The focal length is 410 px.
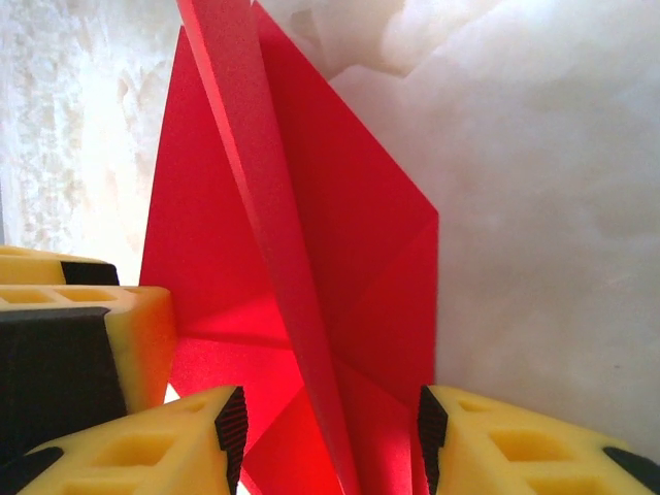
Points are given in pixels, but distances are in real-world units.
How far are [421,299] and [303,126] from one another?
0.181 ft

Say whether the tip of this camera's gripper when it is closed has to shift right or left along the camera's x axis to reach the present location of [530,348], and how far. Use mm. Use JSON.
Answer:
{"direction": "right", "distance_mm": 40}

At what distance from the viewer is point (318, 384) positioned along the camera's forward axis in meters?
0.10

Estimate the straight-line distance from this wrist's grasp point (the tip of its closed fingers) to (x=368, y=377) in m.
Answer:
0.02

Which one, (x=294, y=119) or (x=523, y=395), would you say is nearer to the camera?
(x=523, y=395)

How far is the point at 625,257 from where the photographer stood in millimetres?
69

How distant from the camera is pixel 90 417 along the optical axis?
7.5cm

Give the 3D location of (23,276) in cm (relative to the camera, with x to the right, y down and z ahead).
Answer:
(-8.6, 0.7, 11.2)

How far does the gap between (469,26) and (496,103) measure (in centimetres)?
1.8

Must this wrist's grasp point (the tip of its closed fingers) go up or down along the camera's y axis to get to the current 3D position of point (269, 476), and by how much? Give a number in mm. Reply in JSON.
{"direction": "down", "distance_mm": 34}

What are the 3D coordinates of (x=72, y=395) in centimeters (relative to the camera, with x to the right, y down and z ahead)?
(-4.6, 2.6, 7.2)

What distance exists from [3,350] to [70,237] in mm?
273

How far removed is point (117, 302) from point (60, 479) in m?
0.04

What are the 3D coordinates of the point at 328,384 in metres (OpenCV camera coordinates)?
(0.000, 0.035, 0.108)

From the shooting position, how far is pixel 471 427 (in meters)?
0.07

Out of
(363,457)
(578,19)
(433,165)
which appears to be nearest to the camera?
(578,19)

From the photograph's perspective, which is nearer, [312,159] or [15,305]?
[15,305]

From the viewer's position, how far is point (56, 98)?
0.28m

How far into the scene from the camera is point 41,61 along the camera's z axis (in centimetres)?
29.9

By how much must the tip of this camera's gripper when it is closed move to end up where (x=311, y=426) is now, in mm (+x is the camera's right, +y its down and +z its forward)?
(-6, 15, 23)

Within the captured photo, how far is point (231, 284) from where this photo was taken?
0.12 metres

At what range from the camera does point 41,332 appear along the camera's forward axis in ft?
0.22

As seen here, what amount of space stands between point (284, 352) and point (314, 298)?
19mm

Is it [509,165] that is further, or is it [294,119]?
[294,119]

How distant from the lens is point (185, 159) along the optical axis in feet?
0.38

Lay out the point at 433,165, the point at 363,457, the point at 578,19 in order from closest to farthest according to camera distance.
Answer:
the point at 578,19
the point at 433,165
the point at 363,457

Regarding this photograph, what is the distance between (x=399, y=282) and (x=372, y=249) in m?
0.01
